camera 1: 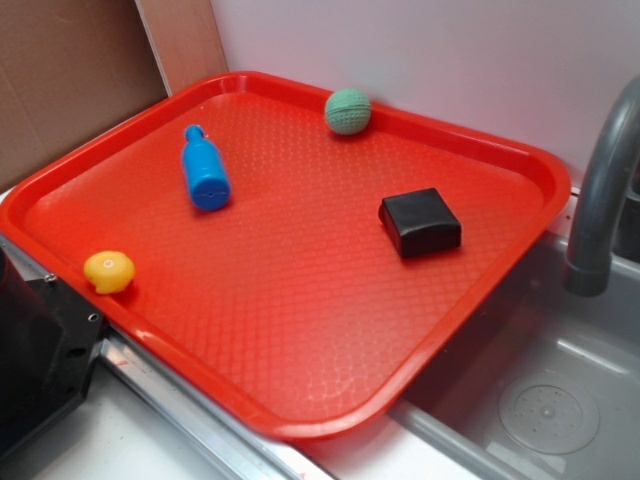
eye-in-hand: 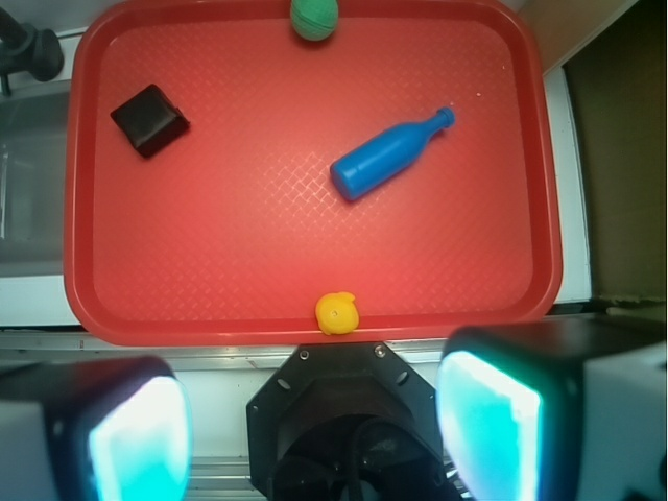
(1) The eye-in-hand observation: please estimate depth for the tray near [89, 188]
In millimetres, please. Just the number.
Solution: 279
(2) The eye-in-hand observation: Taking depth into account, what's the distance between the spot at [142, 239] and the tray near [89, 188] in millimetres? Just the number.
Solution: 64
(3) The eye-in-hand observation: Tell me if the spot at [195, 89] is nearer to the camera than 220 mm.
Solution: No.
